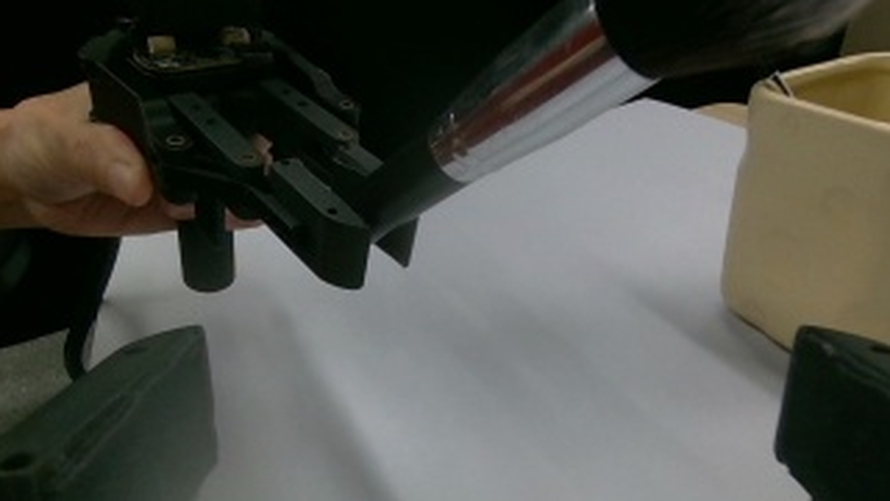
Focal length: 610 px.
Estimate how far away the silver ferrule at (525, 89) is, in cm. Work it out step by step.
Physical size ≈ 1.8 cm
Edge pixels: (503, 53), (554, 137)
Size in the image = √((554 - 503)² + (137 - 53)²) = 98 px
Distance from the camera = focal length · physical size / size in the image = 610 · 1.8 / 98 = 11.2 cm
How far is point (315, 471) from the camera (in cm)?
24.6
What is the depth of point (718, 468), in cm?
22.4
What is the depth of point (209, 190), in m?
0.18
